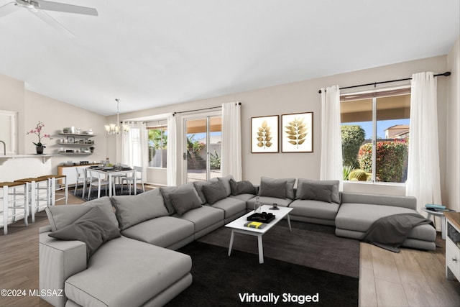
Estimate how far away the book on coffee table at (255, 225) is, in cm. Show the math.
Edge pixels: (245, 223), (265, 226)
Real size: about 24.7 cm
Size in pixels = sqrt((265 - 245)^2 + (226 - 223)^2) = 20 px
Focal length: about 220 px
Distance from the camera = focal length * real size / size in pixels = 220 * 24.7 / 20 = 271.7 cm
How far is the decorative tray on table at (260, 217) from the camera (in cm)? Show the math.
Edge pixels: (249, 215), (274, 218)
Real size: about 33.9 cm
Size in pixels = sqrt((274 - 249)^2 + (218 - 215)^2) = 25 px
Distance from the camera = focal length * real size / size in pixels = 220 * 33.9 / 25 = 298.3 cm
